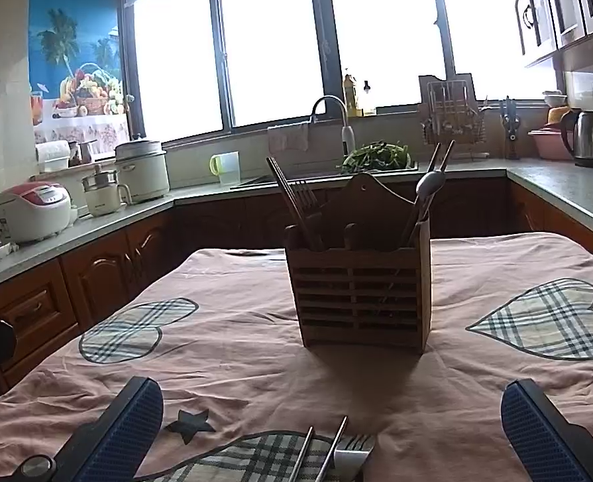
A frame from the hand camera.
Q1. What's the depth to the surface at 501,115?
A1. approx. 5 feet

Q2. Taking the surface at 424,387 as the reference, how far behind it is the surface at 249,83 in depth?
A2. approx. 7 feet

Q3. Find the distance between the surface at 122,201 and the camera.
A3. approx. 6 feet

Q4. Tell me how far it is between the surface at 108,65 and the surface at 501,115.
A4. approx. 8 feet

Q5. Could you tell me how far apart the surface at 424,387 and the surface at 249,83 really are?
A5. approx. 8 feet

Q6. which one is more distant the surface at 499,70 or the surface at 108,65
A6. the surface at 108,65

